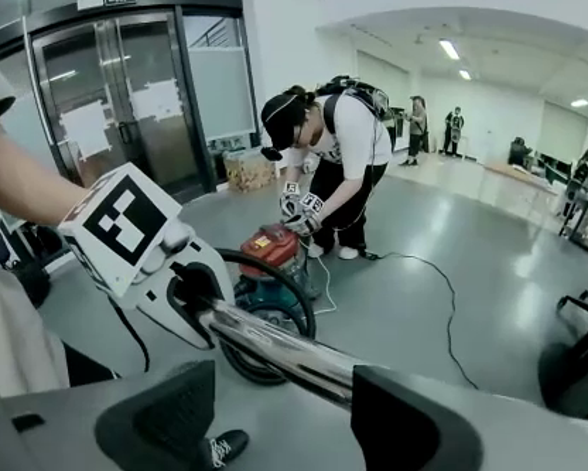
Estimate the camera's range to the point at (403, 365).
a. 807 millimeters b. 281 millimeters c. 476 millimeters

a

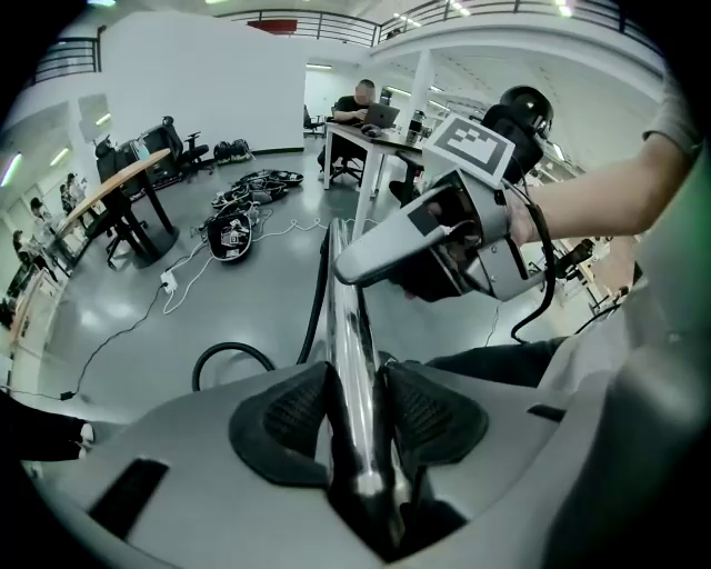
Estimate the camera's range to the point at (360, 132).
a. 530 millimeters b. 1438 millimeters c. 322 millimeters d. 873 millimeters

d

